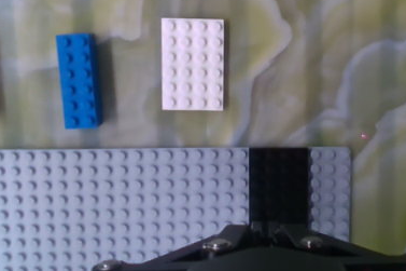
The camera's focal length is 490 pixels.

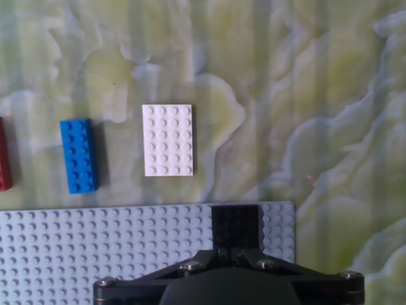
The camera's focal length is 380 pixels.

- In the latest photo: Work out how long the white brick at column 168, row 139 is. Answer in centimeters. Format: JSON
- {"result_cm": 4.7}
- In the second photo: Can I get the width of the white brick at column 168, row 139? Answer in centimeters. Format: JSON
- {"result_cm": 3.3}
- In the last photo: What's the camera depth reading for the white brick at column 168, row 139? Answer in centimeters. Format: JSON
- {"result_cm": 25.3}
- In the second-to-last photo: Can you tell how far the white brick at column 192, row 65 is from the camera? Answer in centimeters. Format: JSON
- {"result_cm": 25.4}
